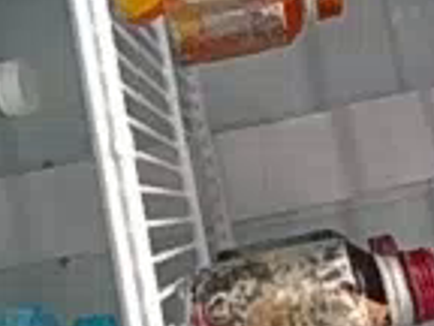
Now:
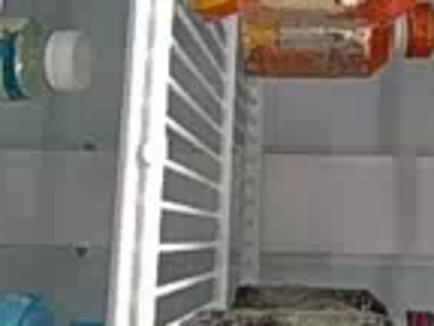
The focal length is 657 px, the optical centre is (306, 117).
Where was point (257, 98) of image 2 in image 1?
[196, 85]
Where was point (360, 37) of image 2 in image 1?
[276, 11]
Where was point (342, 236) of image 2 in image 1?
[300, 191]
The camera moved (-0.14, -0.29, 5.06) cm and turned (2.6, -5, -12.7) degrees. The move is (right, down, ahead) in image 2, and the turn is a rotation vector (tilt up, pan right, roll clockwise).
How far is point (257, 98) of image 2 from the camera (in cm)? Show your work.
Match in image 1: (196, 85)
Lens distortion: small
With the camera's turn undone = (196, 85) rotated by (-2.6, 5, 12.7) degrees = (260, 98)
Disparity in x = 260 − 257 = 3 px, too small to triangulate
Estimated depth ≈ 59.2 cm
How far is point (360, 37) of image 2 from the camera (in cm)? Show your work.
Match in image 1: (276, 11)
Lens distortion: small
With the camera's turn undone = (276, 11) rotated by (-2.6, 5, 12.7) degrees = (354, 43)
Disparity in x = 354 − 360 = -6 px, too small to triangulate
Estimated depth ≈ 42.8 cm
